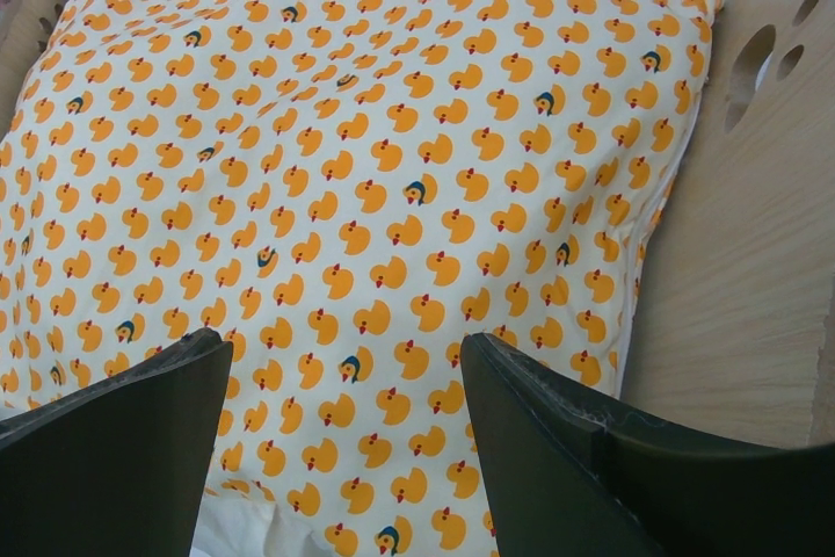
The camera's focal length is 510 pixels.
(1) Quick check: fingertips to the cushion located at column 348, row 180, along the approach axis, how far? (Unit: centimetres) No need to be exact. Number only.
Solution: 11
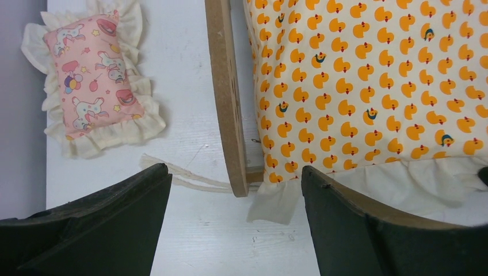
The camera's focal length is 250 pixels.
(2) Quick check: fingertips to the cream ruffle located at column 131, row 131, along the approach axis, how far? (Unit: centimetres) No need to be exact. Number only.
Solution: 19
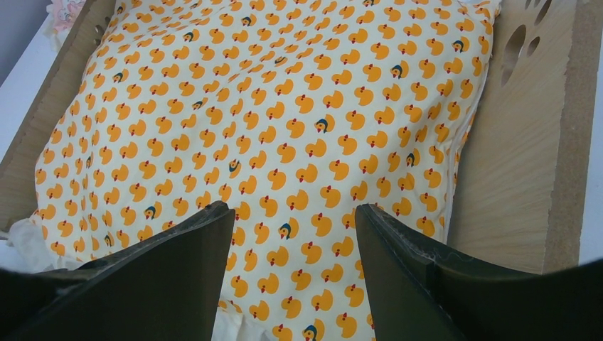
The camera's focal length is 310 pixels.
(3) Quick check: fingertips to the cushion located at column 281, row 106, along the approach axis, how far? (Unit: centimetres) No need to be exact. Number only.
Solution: 12
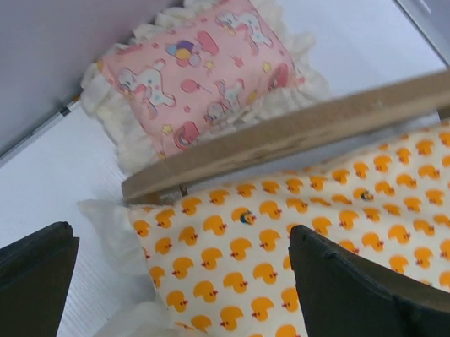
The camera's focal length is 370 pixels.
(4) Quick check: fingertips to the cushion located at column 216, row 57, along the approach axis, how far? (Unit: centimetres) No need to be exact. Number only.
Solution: 28
